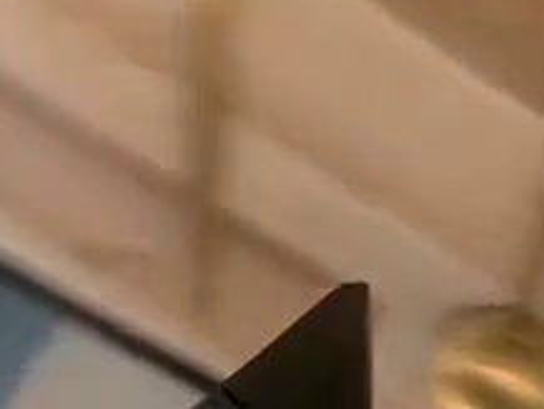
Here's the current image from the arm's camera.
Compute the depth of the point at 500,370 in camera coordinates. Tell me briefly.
It's about 22.1 cm away.

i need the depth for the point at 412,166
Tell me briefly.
Somewhere near 19.0 cm.

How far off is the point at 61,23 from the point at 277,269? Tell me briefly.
It comes to 9.0 cm.

